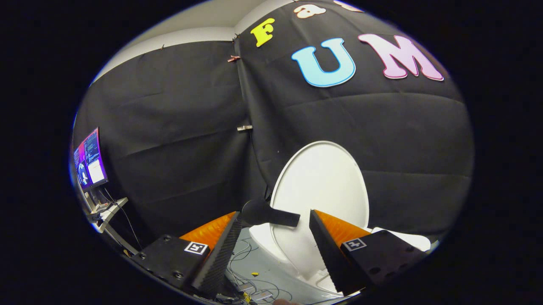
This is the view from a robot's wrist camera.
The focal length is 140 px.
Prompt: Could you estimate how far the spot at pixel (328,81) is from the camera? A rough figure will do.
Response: 52 cm

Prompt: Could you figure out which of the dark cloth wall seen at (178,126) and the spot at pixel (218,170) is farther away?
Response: The spot at pixel (218,170)

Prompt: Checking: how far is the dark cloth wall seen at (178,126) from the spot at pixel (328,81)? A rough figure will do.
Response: 87 cm

